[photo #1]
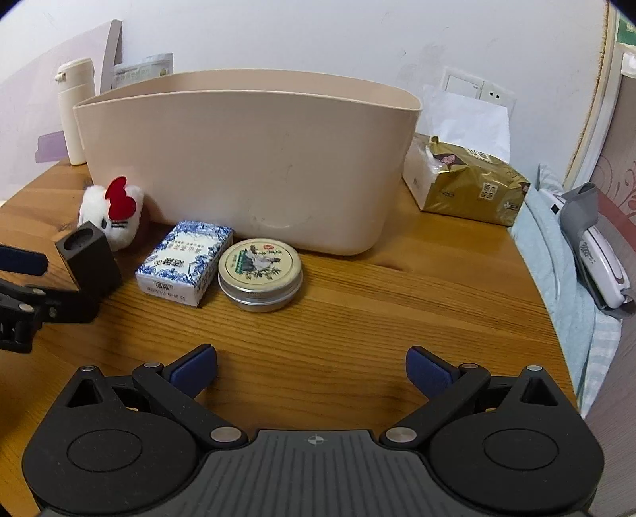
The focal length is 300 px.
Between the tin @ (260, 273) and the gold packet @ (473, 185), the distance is 237 mm.
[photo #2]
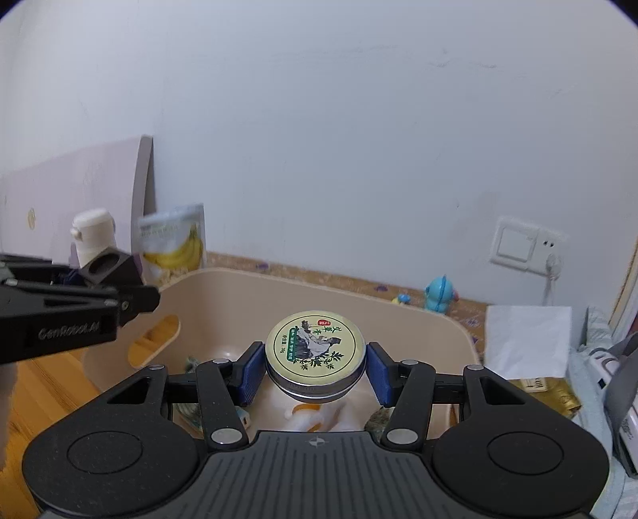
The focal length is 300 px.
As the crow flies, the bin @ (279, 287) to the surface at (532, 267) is 492 mm.
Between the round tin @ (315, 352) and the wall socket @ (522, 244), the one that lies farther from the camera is the wall socket.
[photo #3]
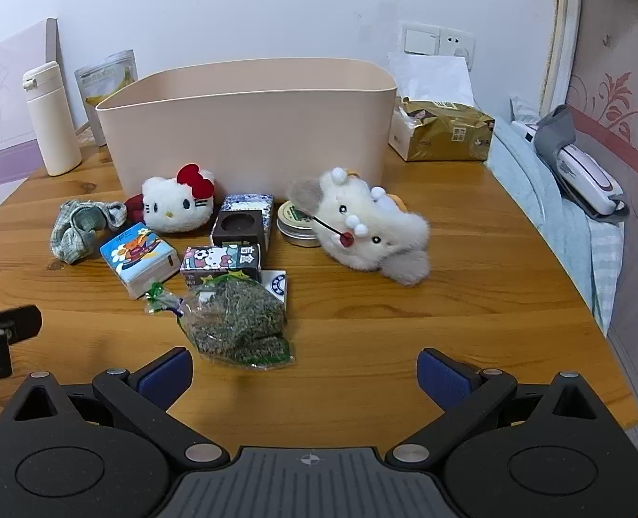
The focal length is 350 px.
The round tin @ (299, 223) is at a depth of 282 mm.
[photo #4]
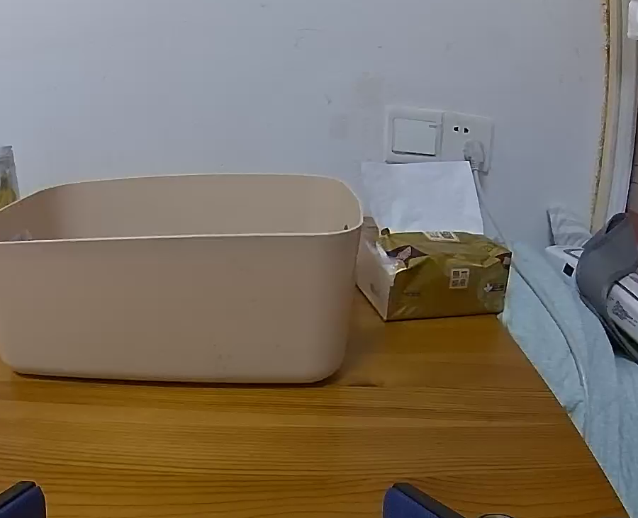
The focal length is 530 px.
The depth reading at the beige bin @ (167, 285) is 321 mm.
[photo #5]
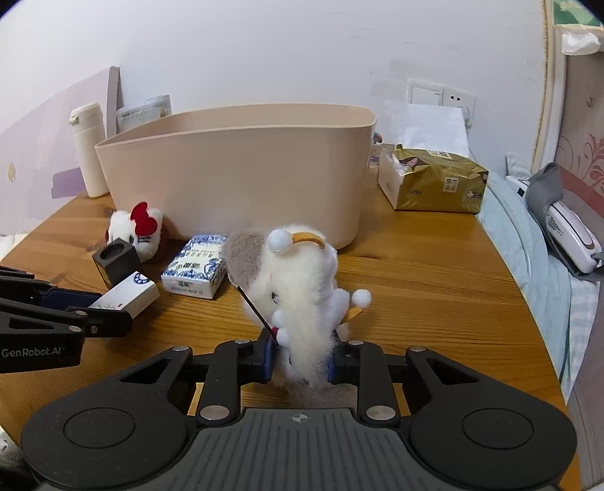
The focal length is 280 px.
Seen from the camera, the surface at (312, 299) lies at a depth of 114 mm.
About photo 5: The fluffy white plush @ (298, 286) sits 114 mm from the camera.
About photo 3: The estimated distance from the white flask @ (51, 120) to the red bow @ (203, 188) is 340 mm.
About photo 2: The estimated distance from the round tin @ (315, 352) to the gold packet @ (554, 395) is 283 mm.
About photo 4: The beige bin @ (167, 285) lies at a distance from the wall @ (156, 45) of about 532 mm.
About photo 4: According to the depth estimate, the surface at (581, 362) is 484 mm from the camera.
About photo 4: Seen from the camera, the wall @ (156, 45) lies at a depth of 710 mm.
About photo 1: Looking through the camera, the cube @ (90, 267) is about 149 mm away.
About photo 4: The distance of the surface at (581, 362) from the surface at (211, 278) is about 381 mm.
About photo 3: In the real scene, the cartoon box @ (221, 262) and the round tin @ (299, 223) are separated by 84 mm, point to point.
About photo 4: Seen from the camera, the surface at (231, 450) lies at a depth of 303 mm.
